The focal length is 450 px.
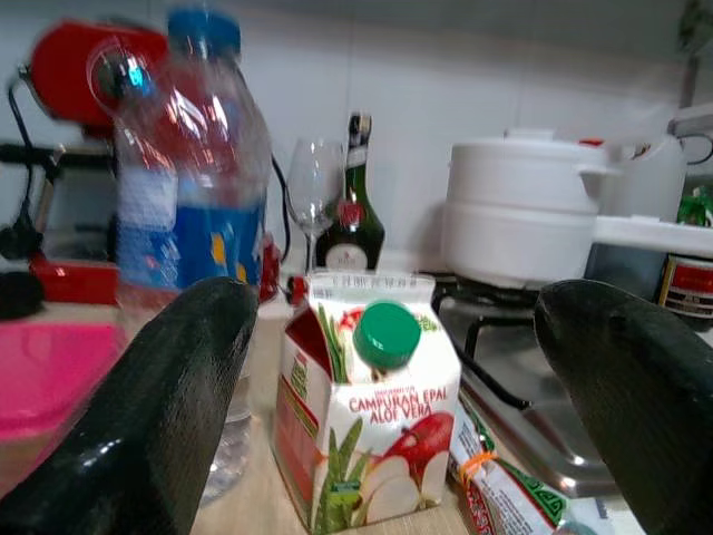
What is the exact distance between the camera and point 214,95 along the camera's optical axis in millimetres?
179

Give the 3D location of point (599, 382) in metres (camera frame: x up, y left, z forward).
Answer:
(-0.022, -0.043, 0.079)

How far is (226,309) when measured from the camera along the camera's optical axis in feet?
0.274

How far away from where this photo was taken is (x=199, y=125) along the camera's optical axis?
17.4 centimetres

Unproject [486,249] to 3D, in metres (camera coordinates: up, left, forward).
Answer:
(0.012, -0.149, 0.519)

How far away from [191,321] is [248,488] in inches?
6.64

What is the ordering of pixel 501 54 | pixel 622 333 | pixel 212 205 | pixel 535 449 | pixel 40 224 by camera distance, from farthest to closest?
1. pixel 501 54
2. pixel 40 224
3. pixel 535 449
4. pixel 212 205
5. pixel 622 333

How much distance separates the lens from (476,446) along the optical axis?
0.719 ft

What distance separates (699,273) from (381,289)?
0.555 metres

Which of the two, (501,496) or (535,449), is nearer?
(501,496)

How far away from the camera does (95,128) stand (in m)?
0.469

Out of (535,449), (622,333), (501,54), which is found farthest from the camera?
(501,54)

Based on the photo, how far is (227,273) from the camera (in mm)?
181

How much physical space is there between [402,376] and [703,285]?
563mm

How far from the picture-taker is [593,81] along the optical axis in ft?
2.681

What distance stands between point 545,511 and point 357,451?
80 mm

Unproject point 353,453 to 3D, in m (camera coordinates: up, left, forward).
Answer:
(-0.079, 0.002, 0.180)

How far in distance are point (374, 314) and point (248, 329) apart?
10.0cm

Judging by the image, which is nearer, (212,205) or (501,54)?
(212,205)

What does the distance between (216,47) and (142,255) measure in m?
0.092

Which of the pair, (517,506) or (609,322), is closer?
(609,322)

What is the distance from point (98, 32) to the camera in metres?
0.433

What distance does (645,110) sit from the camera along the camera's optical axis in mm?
833
